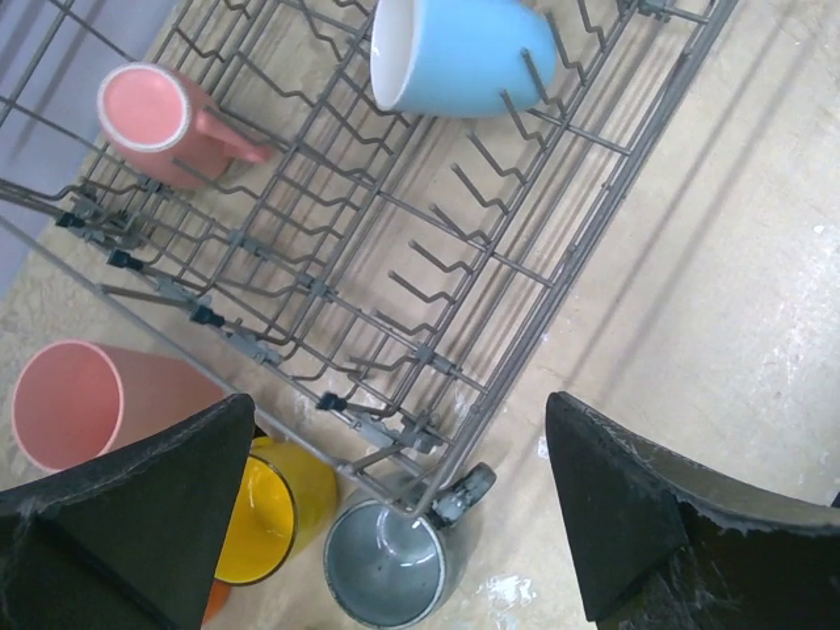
Q: How should the gripper move laterally to line up with the pink cup near (155, 112): to the right or to the left?
A: left
Q: Relative to the photo, should the light blue cup near (444, 55) be pushed down or up so it arrives at the yellow mug?
A: down
Q: Which way across the photo must the light blue cup near (444, 55) be dragged so that it reaches the pink cup near (155, 112)? Answer right or left.
A: left
Q: Moving the yellow mug horizontally to reach the pink cup near (155, 112): right or left?
A: left
Q: In this photo, would you say the yellow mug is down or up from the pink cup near (155, 112)?
A: down
